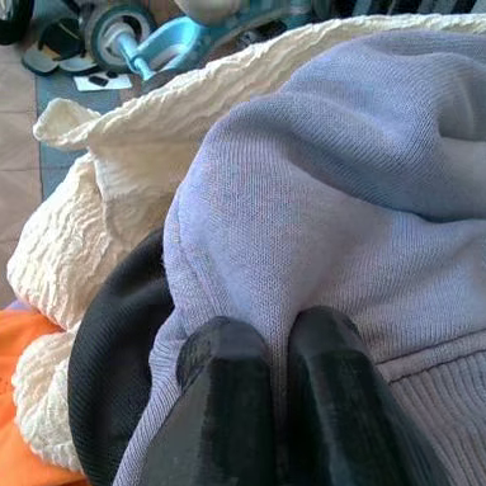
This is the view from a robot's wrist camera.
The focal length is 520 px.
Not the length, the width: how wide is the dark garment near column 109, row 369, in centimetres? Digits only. 1.8
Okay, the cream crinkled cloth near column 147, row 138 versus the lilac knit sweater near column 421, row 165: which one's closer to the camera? lilac knit sweater
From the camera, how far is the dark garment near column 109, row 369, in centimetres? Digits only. 10.7
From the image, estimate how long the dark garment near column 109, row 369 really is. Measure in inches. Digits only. 2.1
